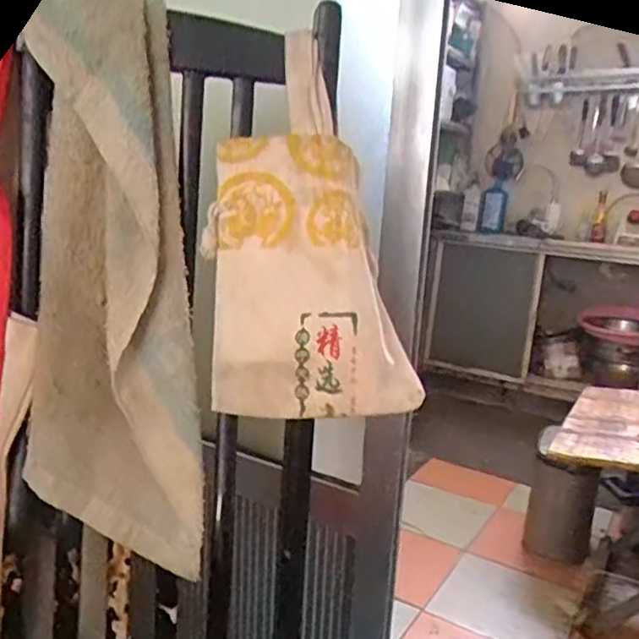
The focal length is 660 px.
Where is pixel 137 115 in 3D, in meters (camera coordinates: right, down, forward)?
(-0.145, -0.162, 0.527)

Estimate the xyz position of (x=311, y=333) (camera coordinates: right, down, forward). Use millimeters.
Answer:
(-7, 12, 572)

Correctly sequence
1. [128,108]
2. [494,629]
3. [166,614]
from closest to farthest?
[128,108] → [166,614] → [494,629]

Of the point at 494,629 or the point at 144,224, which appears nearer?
the point at 144,224

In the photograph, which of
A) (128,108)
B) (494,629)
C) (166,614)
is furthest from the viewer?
(494,629)

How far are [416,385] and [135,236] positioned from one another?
11.13 inches

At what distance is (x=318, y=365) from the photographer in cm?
57.5

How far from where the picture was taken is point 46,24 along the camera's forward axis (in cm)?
52.3

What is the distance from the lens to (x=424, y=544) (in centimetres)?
183.5

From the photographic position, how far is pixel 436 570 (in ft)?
5.980

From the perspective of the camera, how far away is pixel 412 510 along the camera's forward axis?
195.7cm

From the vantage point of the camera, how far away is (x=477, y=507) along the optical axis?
1.946 m

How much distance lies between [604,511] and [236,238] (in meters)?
1.966

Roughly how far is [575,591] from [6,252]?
1.607 m

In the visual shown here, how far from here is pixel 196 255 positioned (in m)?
0.573

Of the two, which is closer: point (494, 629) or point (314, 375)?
point (314, 375)

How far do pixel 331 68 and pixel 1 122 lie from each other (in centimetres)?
27.8

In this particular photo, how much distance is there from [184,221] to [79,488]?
242mm

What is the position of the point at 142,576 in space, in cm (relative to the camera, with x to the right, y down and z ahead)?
(-15.2, 22.2, 57.1)

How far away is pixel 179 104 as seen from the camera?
56.2 cm

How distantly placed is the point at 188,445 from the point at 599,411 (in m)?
1.371

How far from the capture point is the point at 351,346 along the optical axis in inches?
22.84

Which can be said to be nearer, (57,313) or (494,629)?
(57,313)
